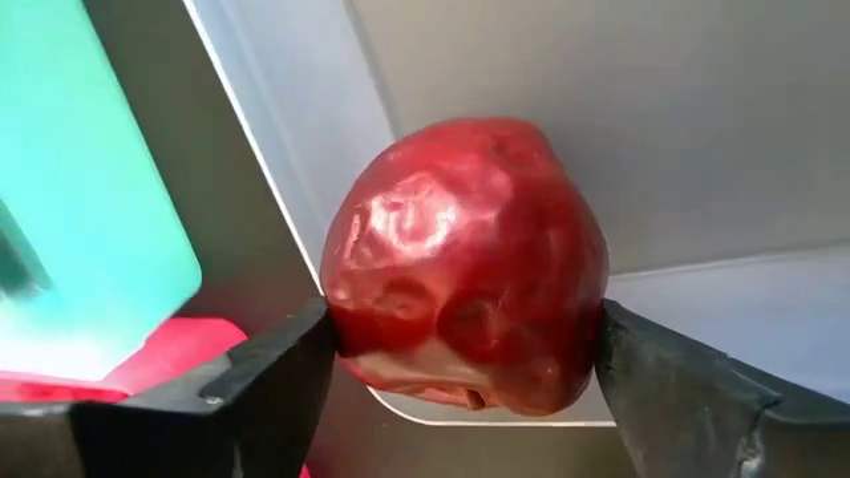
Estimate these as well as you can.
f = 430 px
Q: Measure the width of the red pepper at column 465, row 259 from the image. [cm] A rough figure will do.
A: 6
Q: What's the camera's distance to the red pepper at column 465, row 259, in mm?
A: 83
